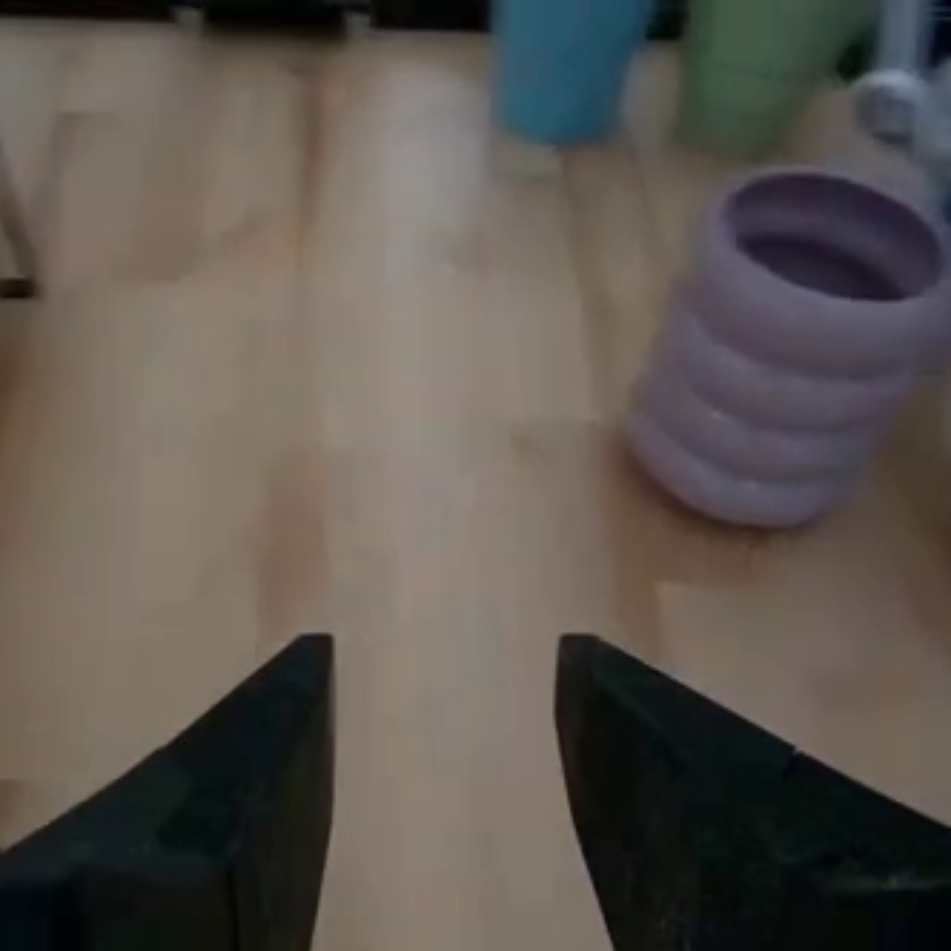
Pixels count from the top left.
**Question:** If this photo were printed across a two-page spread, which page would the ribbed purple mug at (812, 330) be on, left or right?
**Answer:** right

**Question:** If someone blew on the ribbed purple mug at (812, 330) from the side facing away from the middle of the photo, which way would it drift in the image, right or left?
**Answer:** left

